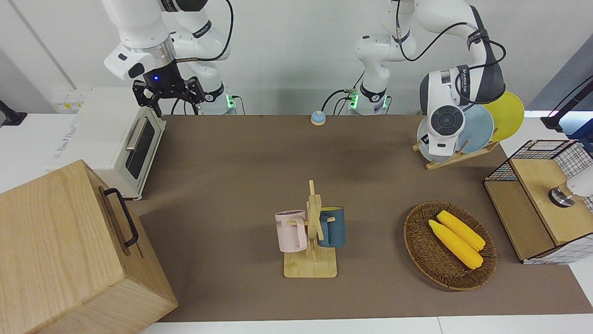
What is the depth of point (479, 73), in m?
0.665
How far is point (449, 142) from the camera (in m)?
0.798
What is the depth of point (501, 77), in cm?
65.6
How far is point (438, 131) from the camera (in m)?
0.686
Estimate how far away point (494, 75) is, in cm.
65.0
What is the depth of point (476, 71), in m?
0.669
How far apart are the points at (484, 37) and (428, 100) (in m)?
0.191
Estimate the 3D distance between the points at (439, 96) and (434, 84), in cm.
3.9
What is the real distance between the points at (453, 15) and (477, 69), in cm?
16.1
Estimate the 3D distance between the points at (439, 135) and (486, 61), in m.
0.198
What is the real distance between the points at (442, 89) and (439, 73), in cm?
5.0
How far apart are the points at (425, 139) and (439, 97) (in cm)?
25.1
